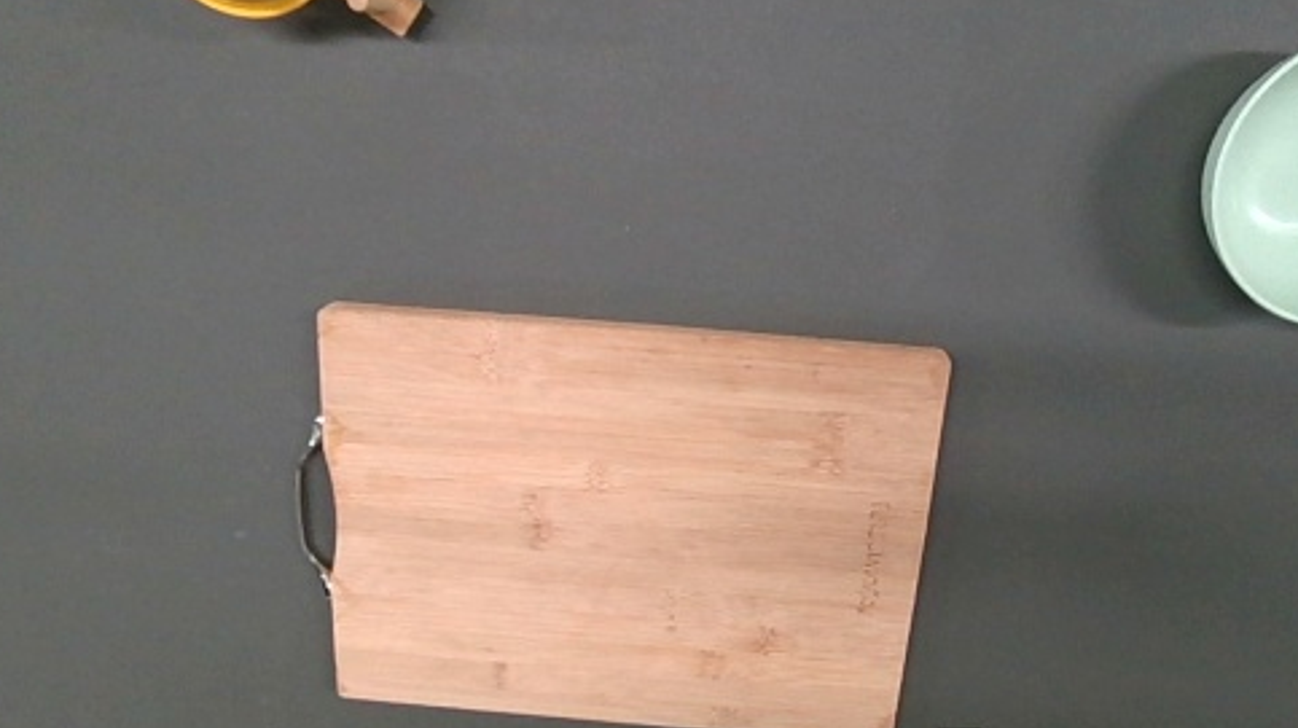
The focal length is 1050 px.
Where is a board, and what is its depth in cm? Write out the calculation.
Position in the image: (632, 519)
Edges: (333, 500), (922, 547)
Size in the image = sqrt((922 - 333)**2 + (547 - 500)**2) = 591 px
Real size ~ 32.7 cm
Depth = focal length * real size / size in the image = 1050 * 32.7 / 591 = 58.1 cm
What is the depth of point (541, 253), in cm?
54.1
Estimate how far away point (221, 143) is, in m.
0.53
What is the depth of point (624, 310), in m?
0.55
